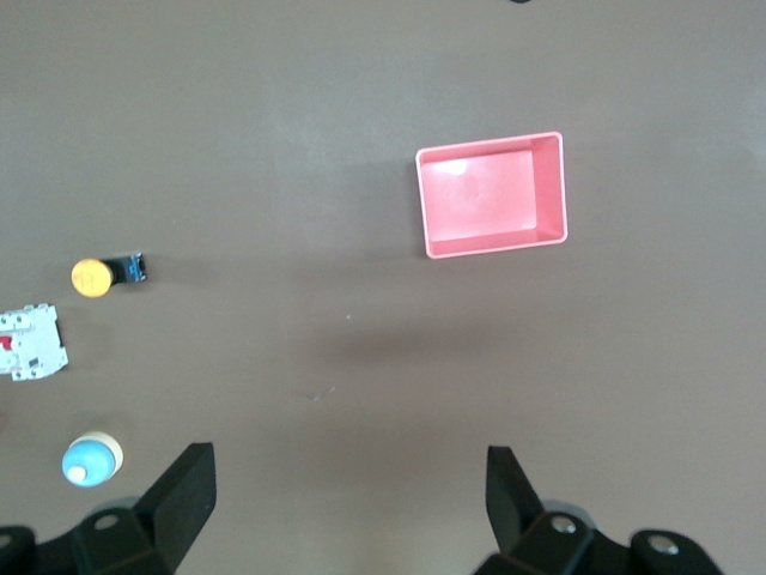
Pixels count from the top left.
Operator: From the camera's view, to reach the yellow cap at (91, 274), which way must the pink bin at (491, 192) travel horizontally?
Robot: left
Operator: Does the yellow cap at (91, 274) measure over 70 millimeters across? Return a boolean.
Robot: false
